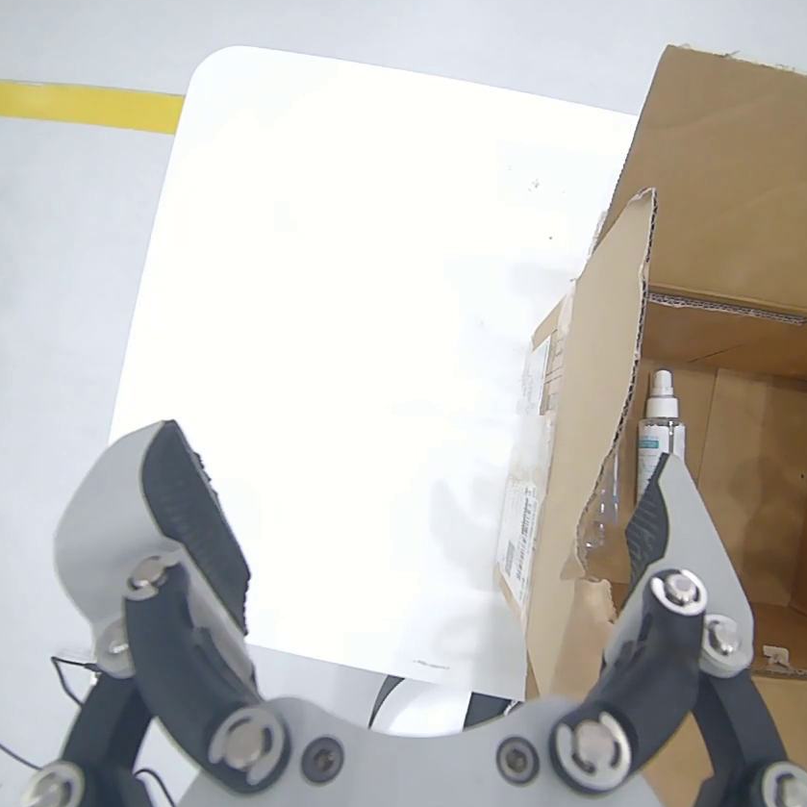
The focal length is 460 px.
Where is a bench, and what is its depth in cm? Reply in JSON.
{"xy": [328, 358], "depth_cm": 44.9}
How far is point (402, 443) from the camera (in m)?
0.45
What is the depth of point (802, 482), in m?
0.44
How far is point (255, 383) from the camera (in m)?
0.45
